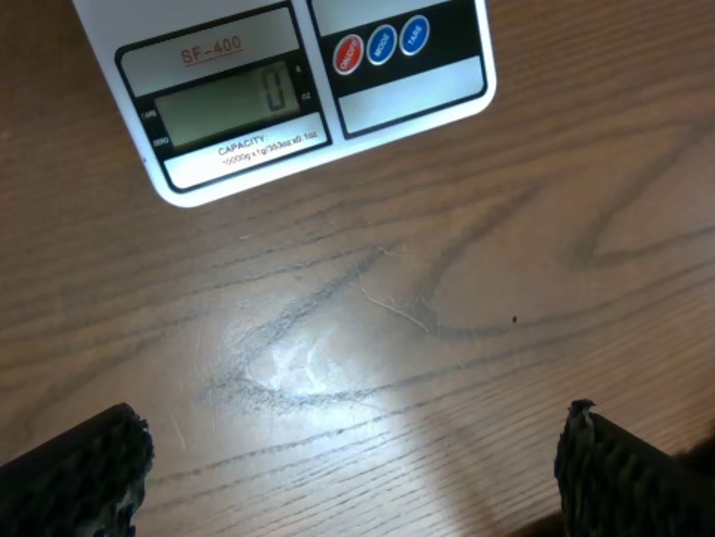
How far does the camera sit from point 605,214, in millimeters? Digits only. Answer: 255
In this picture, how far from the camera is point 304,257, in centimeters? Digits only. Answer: 22.3
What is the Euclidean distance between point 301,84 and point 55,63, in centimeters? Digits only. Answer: 9.5
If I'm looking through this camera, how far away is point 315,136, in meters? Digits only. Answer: 0.197
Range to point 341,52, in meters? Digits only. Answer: 0.190
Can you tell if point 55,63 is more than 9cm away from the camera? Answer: yep
